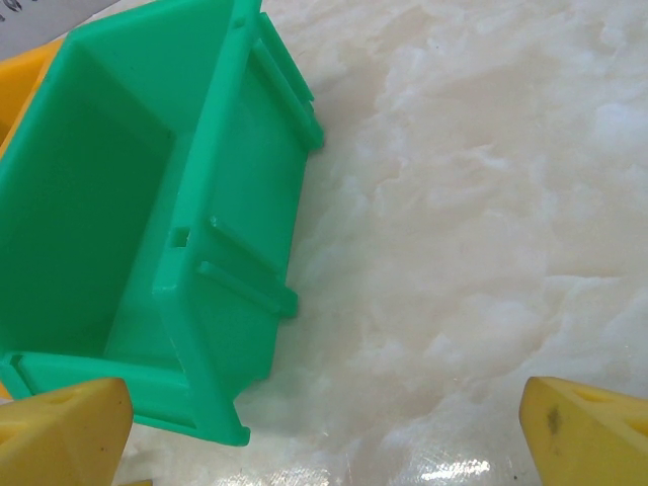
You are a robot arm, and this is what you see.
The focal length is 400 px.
Say the depth of the spot at (x=219, y=186).
A. 23.4cm
B. 13.3cm
B.
Is the spot at (x=453, y=147) less than 30cm out from the lens?
A. No
B. Yes
B.
Does the gap between the lens and the spot at (x=590, y=21) exceed 50cm?
A. No
B. Yes
A.
Depth to the spot at (x=207, y=439), please.
A. 7.2cm
B. 2.0cm
C. 13.9cm
D. 3.8cm
C.
